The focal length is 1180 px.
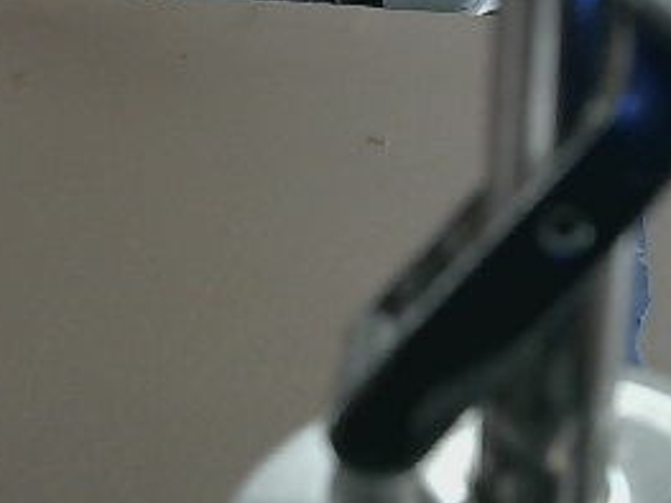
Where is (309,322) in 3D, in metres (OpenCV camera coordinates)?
(-0.009, 0.024, 0.401)

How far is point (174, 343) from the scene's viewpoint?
1.286 ft

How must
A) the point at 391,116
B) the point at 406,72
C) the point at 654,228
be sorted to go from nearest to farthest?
1. the point at 654,228
2. the point at 391,116
3. the point at 406,72

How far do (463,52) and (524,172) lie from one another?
1.576 ft

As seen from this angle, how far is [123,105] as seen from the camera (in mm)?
543

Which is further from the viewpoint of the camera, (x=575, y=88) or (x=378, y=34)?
(x=378, y=34)

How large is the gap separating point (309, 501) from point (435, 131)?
14.72 inches

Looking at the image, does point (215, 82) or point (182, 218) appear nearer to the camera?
point (182, 218)

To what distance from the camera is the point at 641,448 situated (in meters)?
0.148

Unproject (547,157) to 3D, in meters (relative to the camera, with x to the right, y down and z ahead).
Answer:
(0.022, -0.010, 0.120)

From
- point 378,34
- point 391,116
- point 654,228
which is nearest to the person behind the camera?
point 654,228

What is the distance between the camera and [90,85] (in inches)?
22.09

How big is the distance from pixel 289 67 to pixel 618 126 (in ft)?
1.550

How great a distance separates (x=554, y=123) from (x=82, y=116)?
0.436 metres

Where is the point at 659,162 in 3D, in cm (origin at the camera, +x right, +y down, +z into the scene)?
(3.2, -0.9, 11.5)

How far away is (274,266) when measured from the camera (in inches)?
16.93

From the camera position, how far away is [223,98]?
55.0 centimetres

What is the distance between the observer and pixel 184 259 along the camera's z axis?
0.435 m

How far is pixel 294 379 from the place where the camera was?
37.6 cm

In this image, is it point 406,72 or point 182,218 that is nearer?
point 182,218

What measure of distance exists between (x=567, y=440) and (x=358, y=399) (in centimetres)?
2.4

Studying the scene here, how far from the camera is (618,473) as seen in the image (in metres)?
0.144
